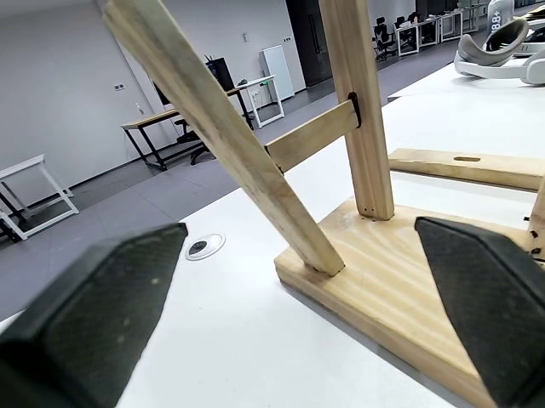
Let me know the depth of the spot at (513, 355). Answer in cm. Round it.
About 6 centimetres.
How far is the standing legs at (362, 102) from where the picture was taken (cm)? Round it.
About 23 centimetres.
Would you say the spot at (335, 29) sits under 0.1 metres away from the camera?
No.
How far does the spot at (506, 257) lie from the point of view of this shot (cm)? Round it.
About 6 centimetres.
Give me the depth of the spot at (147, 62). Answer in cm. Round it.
About 14 centimetres.
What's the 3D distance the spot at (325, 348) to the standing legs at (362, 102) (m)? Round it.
About 0.21 metres.
